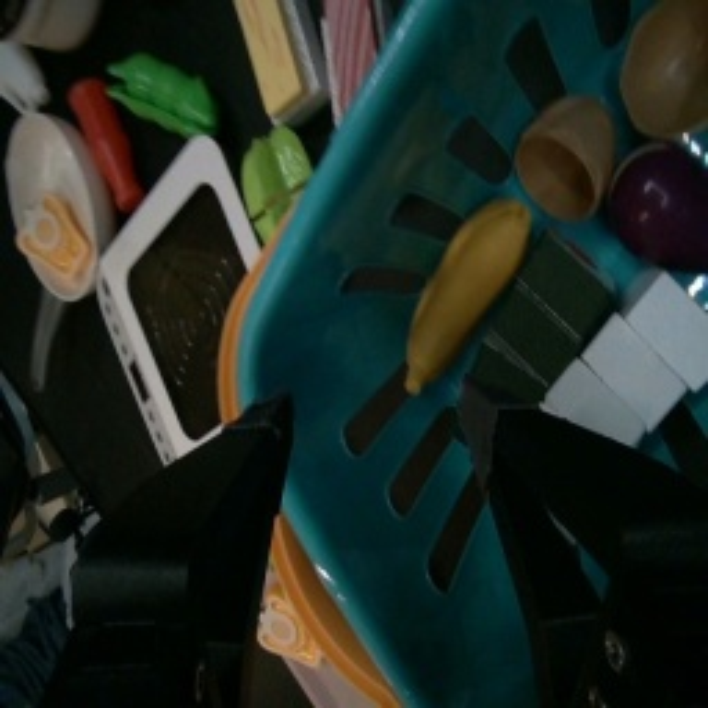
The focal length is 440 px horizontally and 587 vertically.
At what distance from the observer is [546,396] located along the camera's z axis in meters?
0.209

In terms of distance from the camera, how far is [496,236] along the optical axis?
207 mm

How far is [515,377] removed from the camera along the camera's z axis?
21.2 centimetres
